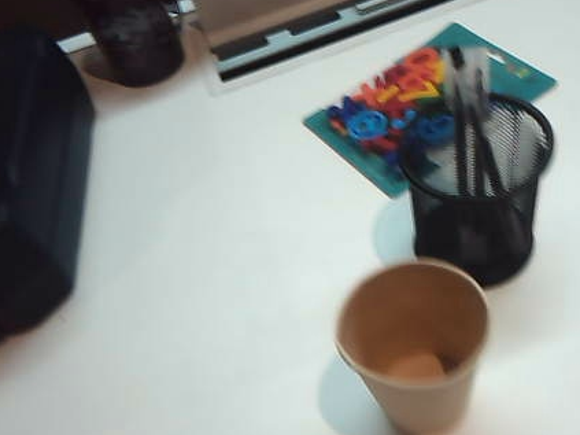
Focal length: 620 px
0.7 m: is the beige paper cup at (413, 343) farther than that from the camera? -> nope
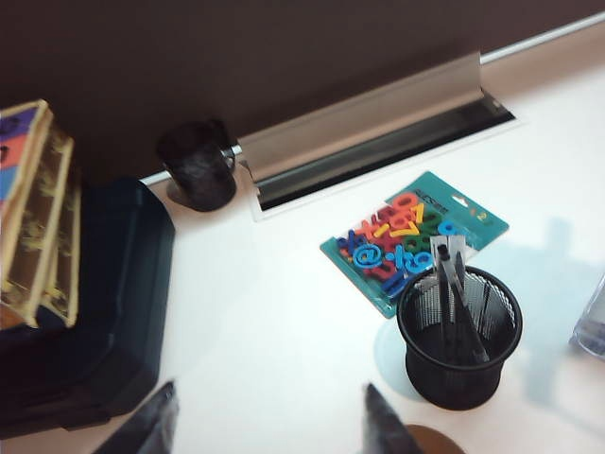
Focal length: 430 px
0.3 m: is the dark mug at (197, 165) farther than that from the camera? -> yep
